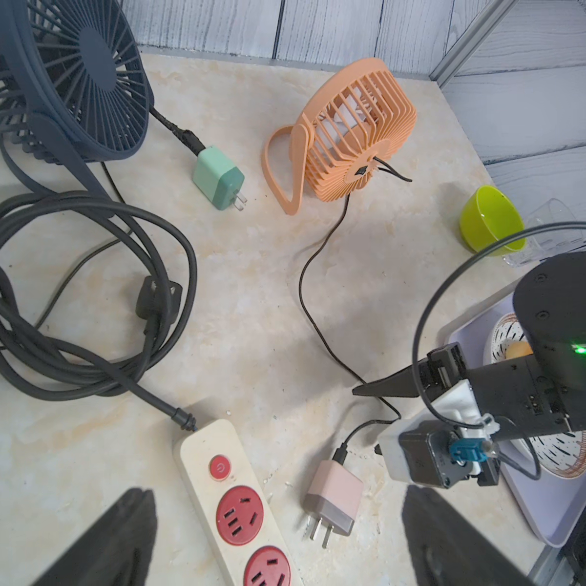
What is the depth value of the small red button in centimetres? No need to be exact. Spell it out.
=> twenty-four centimetres
Robot: what's my move to the green plug in my own frame, on all axes in centimetres? No need to be exact. Spell it out.
=> left by five centimetres, then up by five centimetres, then forward by twenty-eight centimetres
Measure how far the dark blue fan at (59,52) sits above or below the gripper's centerline in the wrist view. Use centimetres. No need to be exact. Spell it out.
=> up by thirteen centimetres
What's the along-axis gap between the gripper tips and the dark blue fan at (59,52) in centimetres? No need to be exact. Spell it out.
=> twenty-one centimetres
Could you work out how far sideways the hand needs to shift to line up with the dark blue fan at (59,52) in centimetres? No need to be exact. Spell it out.
=> left by fourteen centimetres
From the fingertips, how far forward (along the gripper axis) is the orange desk fan at (352,129) in centimetres? No need to be exact. Spell it out.
=> thirty centimetres
To point the jaws dead-on at the orange desk fan at (352,129), how much should they move horizontally and vertically in the tool frame in centimetres? No need to be exact. Spell it out.
=> right by eight centimetres, then up by nine centimetres
Right or left: which way to slide the gripper toward the small red button?
=> left
